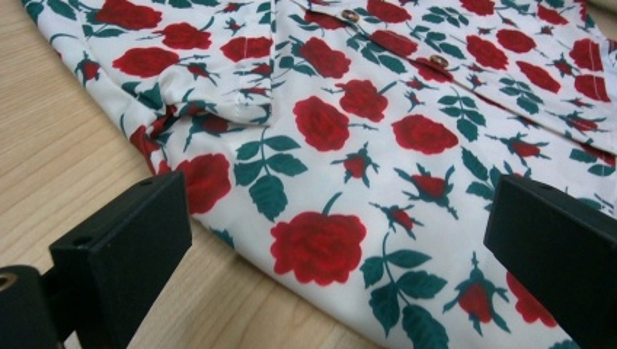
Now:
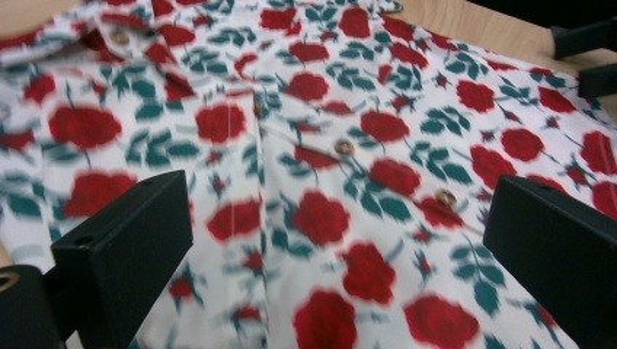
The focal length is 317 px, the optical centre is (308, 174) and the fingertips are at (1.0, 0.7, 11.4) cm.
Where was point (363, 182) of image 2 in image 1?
[364, 41]
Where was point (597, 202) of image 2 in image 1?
[578, 87]
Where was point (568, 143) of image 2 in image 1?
[558, 46]
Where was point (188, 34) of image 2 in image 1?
out of view
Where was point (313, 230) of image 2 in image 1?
[317, 63]
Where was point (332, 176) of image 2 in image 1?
[337, 34]
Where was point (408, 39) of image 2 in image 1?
out of view
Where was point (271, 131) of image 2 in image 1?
out of view
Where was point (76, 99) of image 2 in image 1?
out of view
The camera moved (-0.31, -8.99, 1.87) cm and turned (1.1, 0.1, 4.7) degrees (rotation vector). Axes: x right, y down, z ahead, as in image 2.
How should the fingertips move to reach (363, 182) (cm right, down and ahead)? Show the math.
In image 1: (364, 41)
Lens distortion: small
Without the rotation = (364, 41) rotated by (-1.1, -0.1, -4.7) degrees = (352, 44)
Parallax in y = 44 - 182 = -138 px
Pixels from centre = 44 - 174 = -130 px
Depth = (focal length · move down - pixels from centre · move ahead) / parallax = (317 · (-8.99) - (-130) · 1.87) / (-138) = (-2849.83 - (-243.1)) / (-138) = -2606.73 / (-138) = 18.9 cm
Right of the camera = (x - centre x) · depth / focal length = (363 - 308) · 18.9 / 317 = 3.3 cm
Down from the camera = (y - centre y) · depth / focal length = (182 - 174) · 18.9 / 317 = 0.5 cm
Offset = (right, down, depth) - fingertips = (3.3, 0.5, 18.9) - (1.0, 0.7, 11.4) = (2.3, -0.2, 7.5) cm
Between the fingers? no
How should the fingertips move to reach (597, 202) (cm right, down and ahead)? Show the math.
In image 1: (578, 87)
Lens distortion: small
Without the rotation = (578, 87) rotated by (-1.1, -0.1, -4.7) degrees = (568, 72)
Parallax in y = 72 - 202 = -130 px
Pixels from centre = 72 - 174 = -102 px
Depth = (focal length · move down - pixels from centre · move ahead) / parallax = (317 · (-8.99) - (-102) · 1.87) / (-130) = (-2849.83 - (-190.74)) / (-130) = -2659.09 / (-130) = 20.5 cm
Right of the camera ≈ 18.9 cm
Down from the camera ≈ 1.8 cm
Offset = (right, down, depth) - fingertips = (18.9, 1.8, 20.5) - (1.0, 0.7, 11.4) = (17.9, 1.1, 9.1) cm
Between the fingers? no
